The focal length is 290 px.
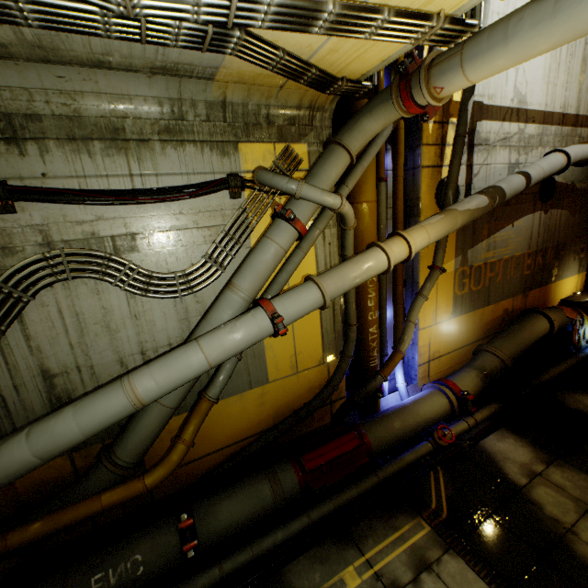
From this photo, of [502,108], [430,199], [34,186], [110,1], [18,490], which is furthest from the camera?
[502,108]

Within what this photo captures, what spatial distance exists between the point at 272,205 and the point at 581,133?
441 inches

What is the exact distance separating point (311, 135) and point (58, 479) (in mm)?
7120

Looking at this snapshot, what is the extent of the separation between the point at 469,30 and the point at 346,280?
10.9ft

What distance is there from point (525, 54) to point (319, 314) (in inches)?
186

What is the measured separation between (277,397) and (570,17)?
6496mm

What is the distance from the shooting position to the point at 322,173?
4.87 meters

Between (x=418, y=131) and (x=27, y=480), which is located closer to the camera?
(x=27, y=480)

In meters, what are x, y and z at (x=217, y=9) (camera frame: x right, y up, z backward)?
(-0.67, 2.50, -2.59)

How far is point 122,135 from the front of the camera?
414cm

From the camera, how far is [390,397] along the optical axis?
779 cm

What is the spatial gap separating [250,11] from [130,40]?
4.17 ft

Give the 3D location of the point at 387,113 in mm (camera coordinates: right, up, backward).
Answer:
(1469, 2845, -4633)

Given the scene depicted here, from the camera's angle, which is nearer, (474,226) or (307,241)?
(307,241)

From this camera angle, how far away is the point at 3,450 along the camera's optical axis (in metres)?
3.30

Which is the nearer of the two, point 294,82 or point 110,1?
point 110,1

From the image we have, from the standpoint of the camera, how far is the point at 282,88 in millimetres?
4613

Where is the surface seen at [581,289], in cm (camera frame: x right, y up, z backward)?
(1154, 17, -1182)

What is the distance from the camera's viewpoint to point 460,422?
22.1 ft

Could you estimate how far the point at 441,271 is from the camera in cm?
709

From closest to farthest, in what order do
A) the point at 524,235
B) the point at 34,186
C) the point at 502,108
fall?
the point at 34,186 < the point at 502,108 < the point at 524,235

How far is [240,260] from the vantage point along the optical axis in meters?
5.25

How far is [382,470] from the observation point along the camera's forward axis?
569 centimetres
